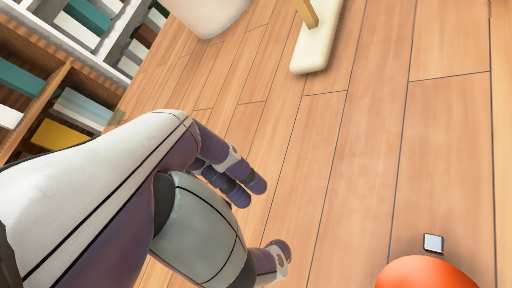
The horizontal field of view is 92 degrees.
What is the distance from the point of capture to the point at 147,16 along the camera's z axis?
6.956 ft

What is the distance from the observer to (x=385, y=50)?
51.5 cm

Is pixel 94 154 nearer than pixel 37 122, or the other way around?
pixel 94 154

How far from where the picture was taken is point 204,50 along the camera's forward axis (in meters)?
1.068

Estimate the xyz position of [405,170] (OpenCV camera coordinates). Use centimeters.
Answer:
(23.4, 4.2, 39.0)

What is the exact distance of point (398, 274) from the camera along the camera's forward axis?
0.936 feet

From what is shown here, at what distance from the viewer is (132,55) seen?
2.071 metres

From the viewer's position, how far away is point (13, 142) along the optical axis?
1416mm

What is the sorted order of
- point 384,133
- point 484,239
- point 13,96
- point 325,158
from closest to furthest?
point 484,239
point 384,133
point 325,158
point 13,96

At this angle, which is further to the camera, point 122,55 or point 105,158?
point 122,55

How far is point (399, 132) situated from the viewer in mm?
422

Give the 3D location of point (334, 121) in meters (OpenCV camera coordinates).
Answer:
(0.161, -0.046, 0.510)

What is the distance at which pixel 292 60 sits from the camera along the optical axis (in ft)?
2.029

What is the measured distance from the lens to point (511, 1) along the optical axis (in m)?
0.411

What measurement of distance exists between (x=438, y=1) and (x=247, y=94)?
1.561ft

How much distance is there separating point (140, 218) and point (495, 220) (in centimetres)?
41.0

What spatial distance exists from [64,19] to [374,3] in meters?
1.979

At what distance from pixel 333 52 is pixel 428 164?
0.347 meters

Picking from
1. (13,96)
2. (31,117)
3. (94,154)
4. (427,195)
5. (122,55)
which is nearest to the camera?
(94,154)

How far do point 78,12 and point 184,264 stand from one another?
2.299 metres

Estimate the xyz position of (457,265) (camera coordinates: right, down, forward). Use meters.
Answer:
(0.249, 0.150, 0.307)

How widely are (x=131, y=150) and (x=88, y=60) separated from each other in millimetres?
2052

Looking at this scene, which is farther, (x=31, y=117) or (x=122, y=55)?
(x=122, y=55)
